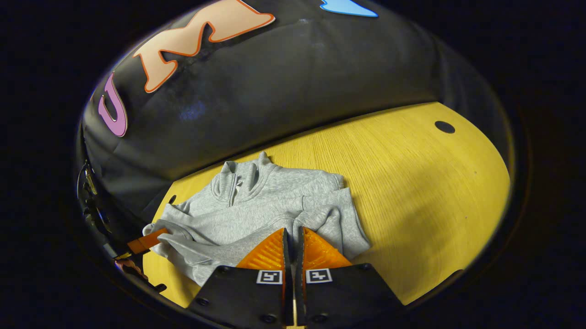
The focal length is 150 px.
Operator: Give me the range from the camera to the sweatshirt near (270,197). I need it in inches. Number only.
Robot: 8.3
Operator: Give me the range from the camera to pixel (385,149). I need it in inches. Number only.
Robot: 8.4
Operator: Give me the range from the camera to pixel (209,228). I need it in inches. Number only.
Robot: 8.4
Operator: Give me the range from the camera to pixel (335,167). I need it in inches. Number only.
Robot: 9.5
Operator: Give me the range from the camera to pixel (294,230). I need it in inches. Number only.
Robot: 5.4
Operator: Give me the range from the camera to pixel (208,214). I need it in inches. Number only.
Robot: 9.4
